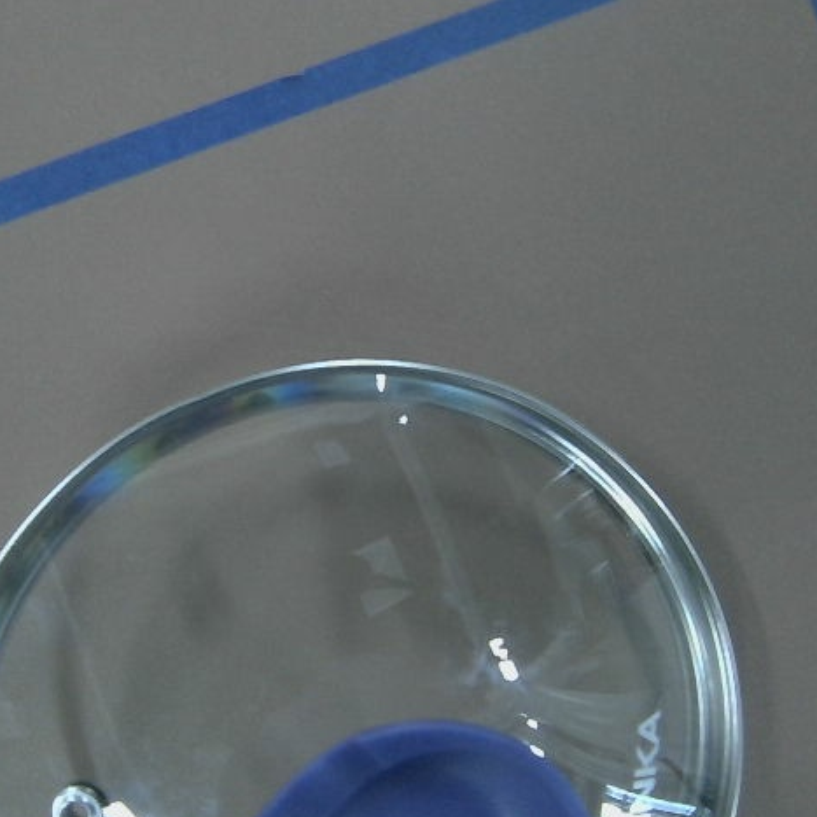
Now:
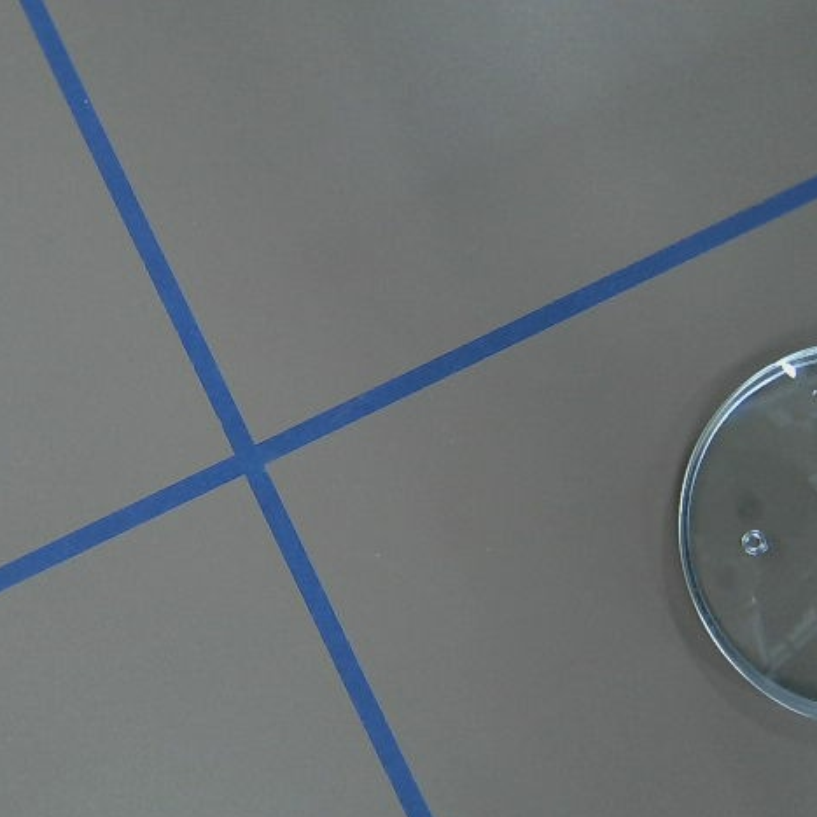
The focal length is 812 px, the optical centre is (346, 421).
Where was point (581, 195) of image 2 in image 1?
out of view
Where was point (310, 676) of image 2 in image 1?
out of view
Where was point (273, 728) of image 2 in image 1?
out of view
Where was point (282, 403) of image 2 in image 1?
out of view
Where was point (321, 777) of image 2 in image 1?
out of view
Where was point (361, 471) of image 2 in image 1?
out of view
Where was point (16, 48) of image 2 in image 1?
out of view
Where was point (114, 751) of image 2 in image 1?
out of view
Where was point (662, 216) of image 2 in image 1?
[101, 83]
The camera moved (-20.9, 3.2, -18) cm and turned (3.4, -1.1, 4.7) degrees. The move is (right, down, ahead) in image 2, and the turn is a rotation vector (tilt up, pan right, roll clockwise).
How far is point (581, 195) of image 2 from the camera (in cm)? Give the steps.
Same point in image 1: out of view, so can't triangulate
Estimated depth ≈ 38.0 cm
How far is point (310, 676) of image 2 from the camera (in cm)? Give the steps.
Same point in image 1: out of view, so can't triangulate
Estimated depth ≈ 36.2 cm
